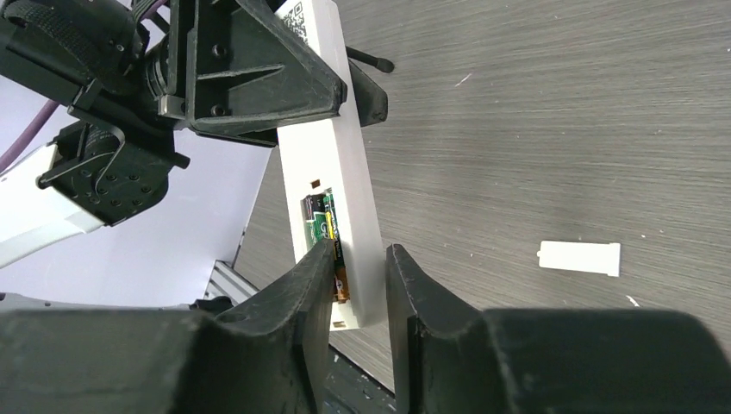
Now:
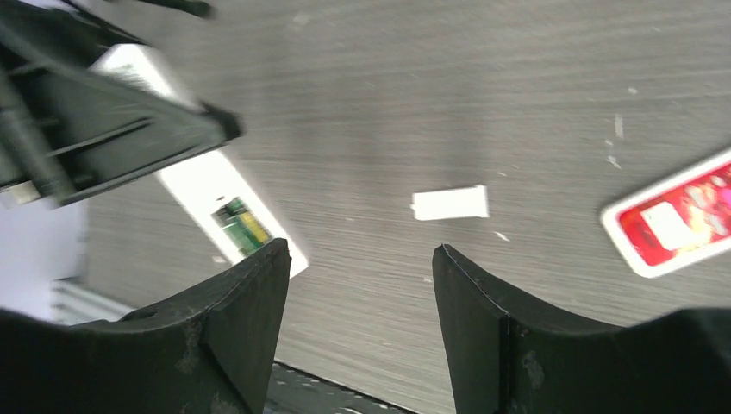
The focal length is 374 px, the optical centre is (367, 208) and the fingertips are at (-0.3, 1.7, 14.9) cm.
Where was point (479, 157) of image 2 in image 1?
[620, 216]
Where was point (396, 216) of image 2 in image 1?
[518, 260]
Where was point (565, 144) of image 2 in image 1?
[728, 216]
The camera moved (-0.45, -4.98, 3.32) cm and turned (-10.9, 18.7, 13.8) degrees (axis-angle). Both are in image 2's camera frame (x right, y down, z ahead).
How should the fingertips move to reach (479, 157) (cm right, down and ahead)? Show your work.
Match in image 1: (620, 216)
Lens distortion: small
Corrected for the turn = (620, 216) rotated by (10.9, -18.7, -13.8) degrees = (462, 108)
Disparity in y = 108 − 157 = -49 px
Pixels from centre = 108 − 208 = -100 px
Depth = (focal length × move down − pixels from centre × move ahead) / disparity = (374 × (-4.98) − (-100) × 3.32) / (-49) = (-1862.52 − (-332)) / (-49) = -1530.52 / (-49) = 31.2 cm
Right of the camera = (x − centre x) × depth / focal length = (479 − 367) × 31.2 / 374 = 9.3 cm
Down from the camera = (y − centre y) × depth / focal length = (157 − 208) × 31.2 / 374 = -4.3 cm
Offset = (right, down, depth) − fingertips = (9.3, -4.3, 31.2) − (-0.3, 1.7, 14.9) = (9.6, -6.0, 16.3) cm
Would closing now pinch that exact spot? no
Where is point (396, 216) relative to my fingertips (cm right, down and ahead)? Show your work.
Match in image 1: (518, 260)
Lens distortion: small
Corrected for the turn = (518, 260) rotated by (10.9, -18.7, -13.8) degrees = (388, 167)
Disparity in y = 167 − 216 = -49 px
Pixels from centre = 167 − 208 = -41 px
Depth = (focal length × move down − pixels from centre × move ahead) / disparity = (374 × (-4.98) − (-41) × 3.32) / (-49) = (-1862.52 − (-136.12)) / (-49) = -1726.4 / (-49) = 35.2 cm
Right of the camera = (x − centre x) × depth / focal length = (396 − 367) × 35.2 / 374 = 2.7 cm
Down from the camera = (y − centre y) × depth / focal length = (216 − 208) × 35.2 / 374 = 0.8 cm
Offset = (right, down, depth) − fingertips = (2.7, 0.8, 35.2) − (-0.3, 1.7, 14.9) = (3.0, -0.9, 20.3) cm
Would closing now pinch that exact spot? no
